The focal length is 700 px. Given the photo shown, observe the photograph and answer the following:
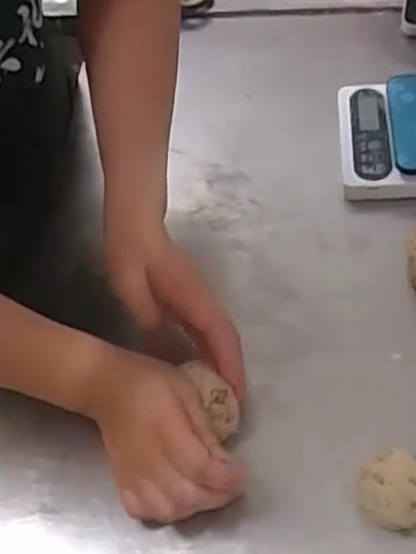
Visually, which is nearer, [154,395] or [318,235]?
[154,395]

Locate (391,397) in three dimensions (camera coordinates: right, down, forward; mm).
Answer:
(141, 93, 523)

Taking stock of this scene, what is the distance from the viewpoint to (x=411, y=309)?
0.566 metres

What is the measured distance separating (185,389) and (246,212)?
0.225 meters

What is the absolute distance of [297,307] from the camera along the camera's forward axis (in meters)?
0.587

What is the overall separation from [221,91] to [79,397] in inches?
15.90

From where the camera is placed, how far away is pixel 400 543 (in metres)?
0.462

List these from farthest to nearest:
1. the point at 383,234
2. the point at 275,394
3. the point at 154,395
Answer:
the point at 383,234
the point at 275,394
the point at 154,395

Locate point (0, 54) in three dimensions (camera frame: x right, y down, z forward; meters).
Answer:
(-0.133, -0.143, 0.485)

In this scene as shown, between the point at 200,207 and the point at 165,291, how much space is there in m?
0.188

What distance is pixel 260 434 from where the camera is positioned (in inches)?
20.66

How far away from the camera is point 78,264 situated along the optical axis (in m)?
0.666

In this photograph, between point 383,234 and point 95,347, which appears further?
point 383,234

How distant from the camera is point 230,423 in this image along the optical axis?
0.507 m

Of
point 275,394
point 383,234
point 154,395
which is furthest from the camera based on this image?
point 383,234

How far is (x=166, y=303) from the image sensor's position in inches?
19.73

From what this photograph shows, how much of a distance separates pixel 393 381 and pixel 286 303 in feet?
0.377

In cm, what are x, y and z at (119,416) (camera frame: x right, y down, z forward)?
(-6.1, 9.8, 49.3)

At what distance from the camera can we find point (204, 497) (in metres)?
0.458

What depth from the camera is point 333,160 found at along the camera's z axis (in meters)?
0.649

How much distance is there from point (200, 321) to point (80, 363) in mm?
91

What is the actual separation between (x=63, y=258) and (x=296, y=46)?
0.371 metres

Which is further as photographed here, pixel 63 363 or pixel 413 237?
pixel 413 237
